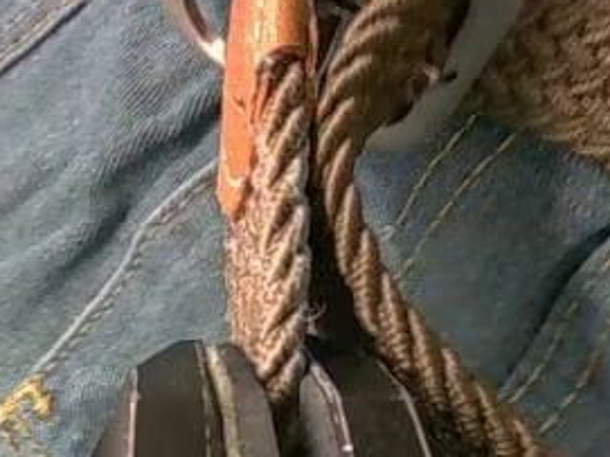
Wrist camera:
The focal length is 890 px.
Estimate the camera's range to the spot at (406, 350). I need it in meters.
0.08 m.
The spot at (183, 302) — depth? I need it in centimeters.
16 cm.
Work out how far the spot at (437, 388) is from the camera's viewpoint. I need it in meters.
0.08 m.
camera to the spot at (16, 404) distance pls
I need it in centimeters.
18 cm.
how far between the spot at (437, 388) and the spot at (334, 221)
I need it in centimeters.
2 cm.
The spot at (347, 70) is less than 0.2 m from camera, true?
Yes.
